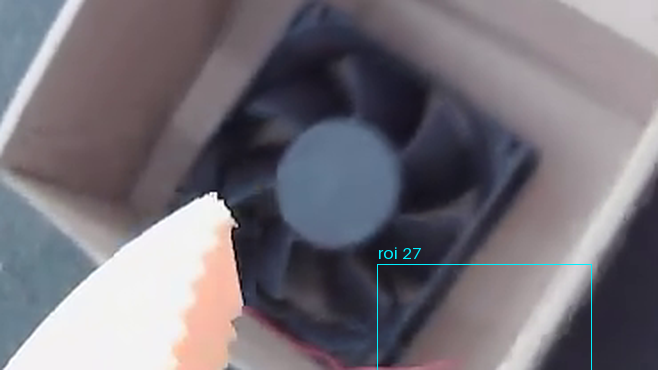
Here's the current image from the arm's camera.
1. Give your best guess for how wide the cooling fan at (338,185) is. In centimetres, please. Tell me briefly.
Around 9.1 cm across.
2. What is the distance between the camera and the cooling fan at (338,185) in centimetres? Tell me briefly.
Close to 30.7 cm.
